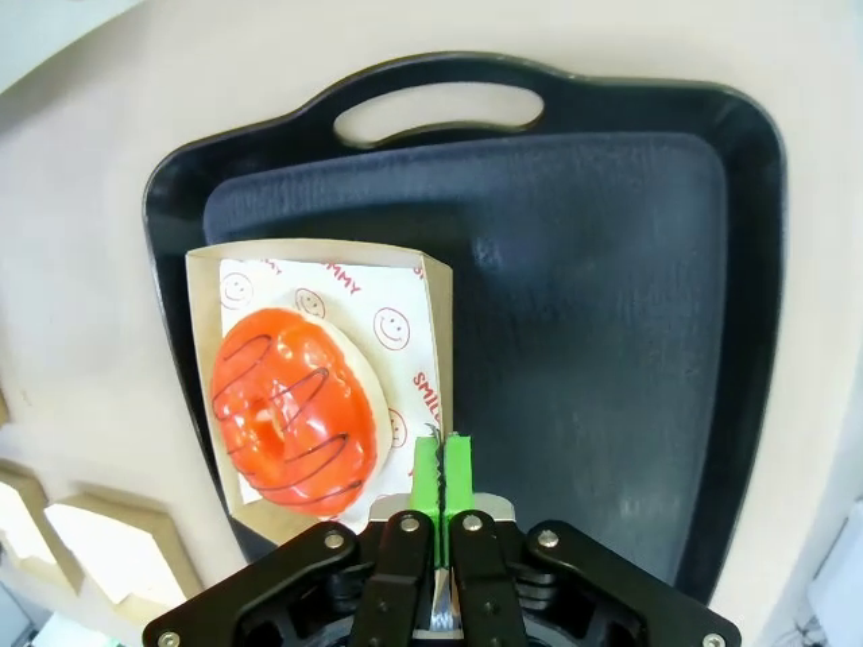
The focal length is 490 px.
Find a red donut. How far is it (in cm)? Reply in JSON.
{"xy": [290, 411], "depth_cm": 17.5}
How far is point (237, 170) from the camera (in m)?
0.210
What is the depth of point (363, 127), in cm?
19.6
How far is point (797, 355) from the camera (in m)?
0.206
